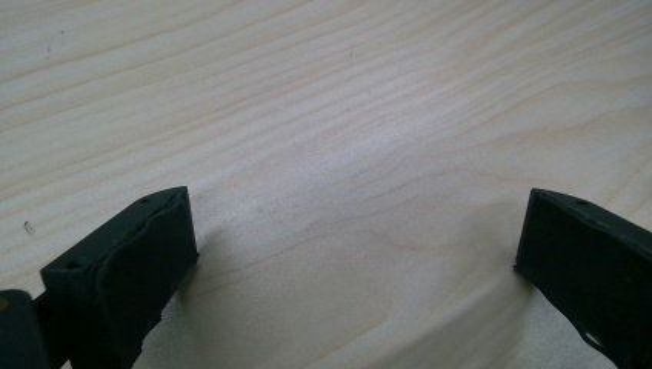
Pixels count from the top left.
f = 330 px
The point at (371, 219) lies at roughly 10 centimeters from the camera.
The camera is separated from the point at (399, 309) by 9 centimeters.
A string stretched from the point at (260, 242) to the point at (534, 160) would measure 9 centimeters.
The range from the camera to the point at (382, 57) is 13 centimeters.
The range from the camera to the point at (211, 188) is 11 centimeters.
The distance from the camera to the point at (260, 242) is 10 centimeters.
